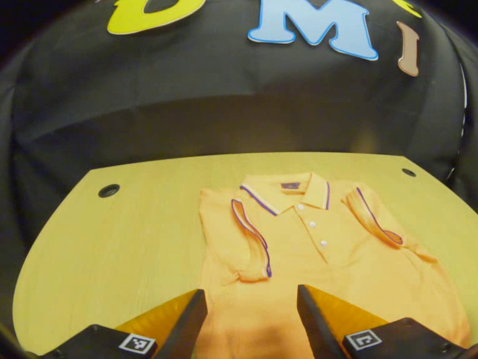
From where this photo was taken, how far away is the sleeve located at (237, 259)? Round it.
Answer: 25 centimetres.
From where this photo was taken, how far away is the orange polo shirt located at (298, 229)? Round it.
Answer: 31 centimetres.
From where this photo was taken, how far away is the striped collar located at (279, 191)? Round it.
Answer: 38 centimetres.
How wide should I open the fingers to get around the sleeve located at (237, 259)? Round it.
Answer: 8 centimetres.
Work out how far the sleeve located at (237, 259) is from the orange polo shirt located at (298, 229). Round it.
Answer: 12 centimetres.
